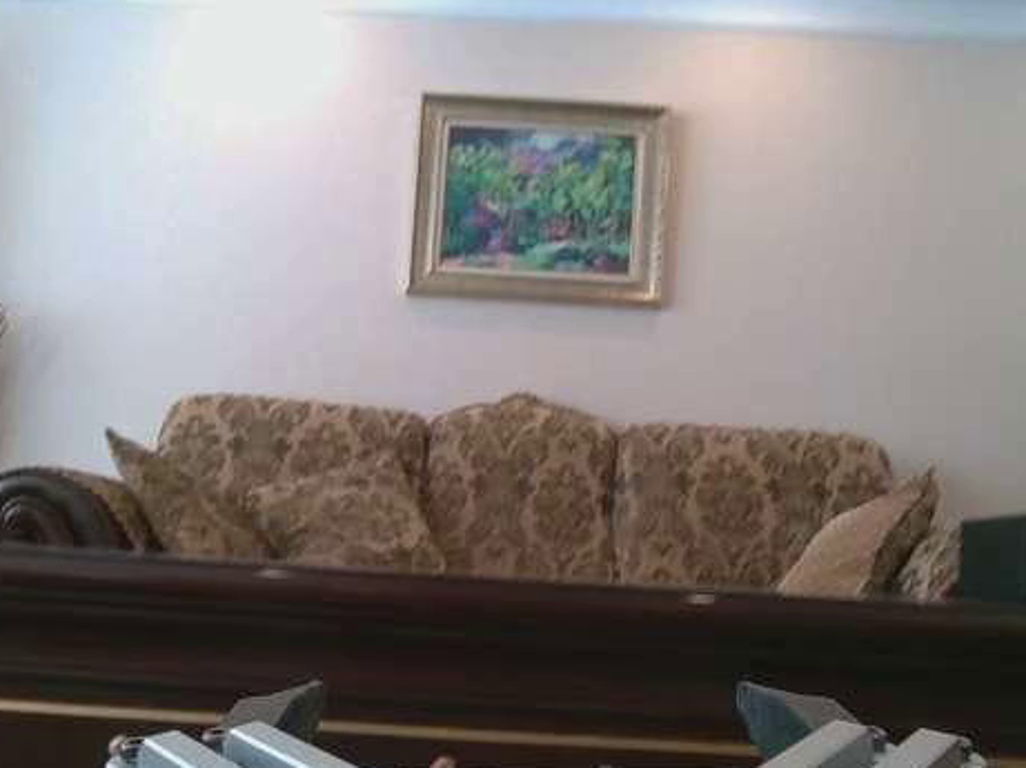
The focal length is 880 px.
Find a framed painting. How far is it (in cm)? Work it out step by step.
Location: (537, 199)
Endpoints: (415, 193), (666, 207)
Size in the image = sqrt((666 - 415)^2 + (207 - 193)^2) = 251 px
True size: about 81.3 cm
Distance from the camera = focal length * true size / size in the image = 880 * 81.3 / 251 = 285.0 cm
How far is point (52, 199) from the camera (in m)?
2.848
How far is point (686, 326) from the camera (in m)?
2.784
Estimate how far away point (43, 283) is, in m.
2.826
